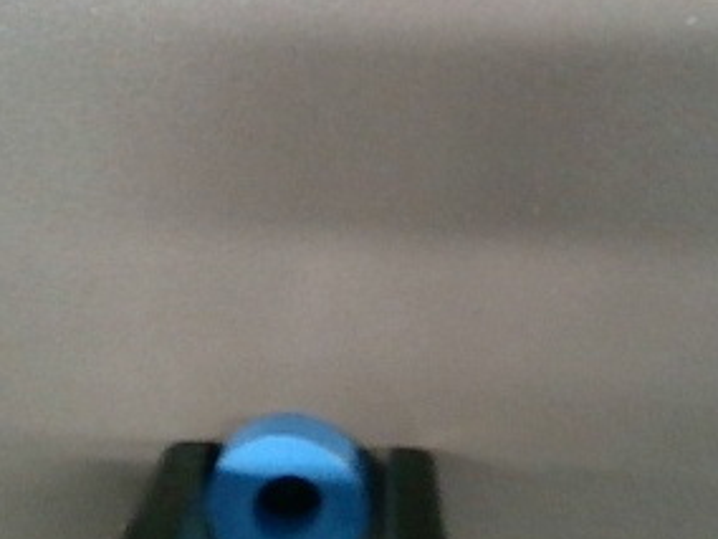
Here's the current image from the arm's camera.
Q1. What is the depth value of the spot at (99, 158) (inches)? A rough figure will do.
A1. 6 in.

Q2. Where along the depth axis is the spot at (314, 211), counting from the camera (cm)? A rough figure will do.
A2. 15 cm.

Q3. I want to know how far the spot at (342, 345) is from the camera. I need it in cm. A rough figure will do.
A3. 16 cm.

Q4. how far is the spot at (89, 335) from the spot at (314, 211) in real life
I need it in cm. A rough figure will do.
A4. 4 cm.

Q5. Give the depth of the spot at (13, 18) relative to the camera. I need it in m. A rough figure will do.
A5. 0.14 m.

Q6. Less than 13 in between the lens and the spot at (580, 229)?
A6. Yep.

